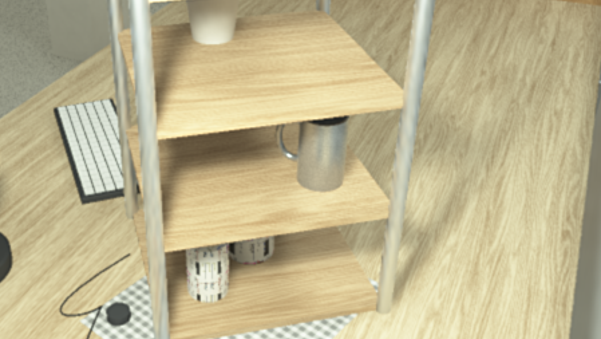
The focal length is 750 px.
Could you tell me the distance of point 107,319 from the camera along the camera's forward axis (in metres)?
1.055

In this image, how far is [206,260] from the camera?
1.039 meters

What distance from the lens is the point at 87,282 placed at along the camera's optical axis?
112.0 cm

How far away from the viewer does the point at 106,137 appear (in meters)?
1.456

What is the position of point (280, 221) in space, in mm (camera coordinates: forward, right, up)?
(988, -27, -68)

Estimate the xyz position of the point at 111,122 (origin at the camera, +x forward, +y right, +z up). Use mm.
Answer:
(1500, -386, 95)

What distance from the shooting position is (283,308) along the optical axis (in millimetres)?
1091

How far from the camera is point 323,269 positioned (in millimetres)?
1167

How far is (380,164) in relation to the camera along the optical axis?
57.04 inches

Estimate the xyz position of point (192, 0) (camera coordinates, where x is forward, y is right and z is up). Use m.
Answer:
(1.016, -0.149, 0.233)

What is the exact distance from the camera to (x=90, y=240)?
1208 millimetres

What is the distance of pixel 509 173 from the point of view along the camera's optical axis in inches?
56.82
